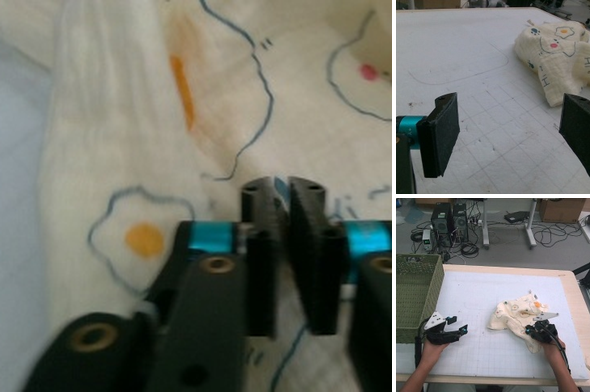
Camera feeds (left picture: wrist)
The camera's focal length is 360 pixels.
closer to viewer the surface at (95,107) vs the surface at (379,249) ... The surface at (379,249)
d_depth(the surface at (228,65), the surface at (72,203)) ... 34 mm
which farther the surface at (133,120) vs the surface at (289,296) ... The surface at (133,120)
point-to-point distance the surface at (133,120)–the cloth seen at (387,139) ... 91 mm
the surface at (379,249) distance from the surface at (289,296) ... 25 mm
